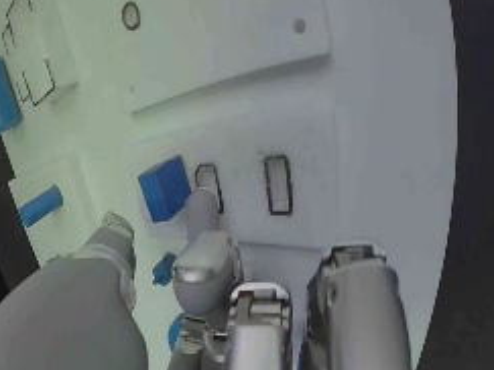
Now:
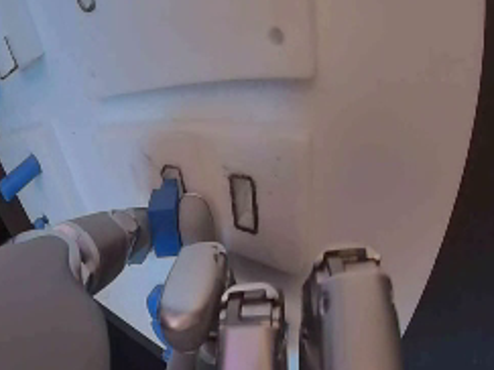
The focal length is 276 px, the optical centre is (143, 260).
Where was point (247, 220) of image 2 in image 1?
[281, 203]
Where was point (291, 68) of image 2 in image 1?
[312, 49]
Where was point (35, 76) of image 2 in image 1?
[65, 107]
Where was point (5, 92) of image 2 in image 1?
[29, 130]
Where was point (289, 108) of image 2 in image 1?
[312, 88]
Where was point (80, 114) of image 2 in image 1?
[110, 137]
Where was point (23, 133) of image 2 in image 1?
[45, 167]
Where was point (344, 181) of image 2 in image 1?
[364, 144]
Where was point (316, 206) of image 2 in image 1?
[343, 175]
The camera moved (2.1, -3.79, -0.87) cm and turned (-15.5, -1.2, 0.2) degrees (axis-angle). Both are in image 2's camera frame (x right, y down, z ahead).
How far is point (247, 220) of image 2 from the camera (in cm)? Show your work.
In image 1: (281, 203)
Lens distortion: too large to triangulate
Depth by eye ≈ 11.6 cm
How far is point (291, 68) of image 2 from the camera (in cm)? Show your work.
In image 1: (312, 49)
Lens distortion: too large to triangulate
Depth by eye ≈ 6.9 cm
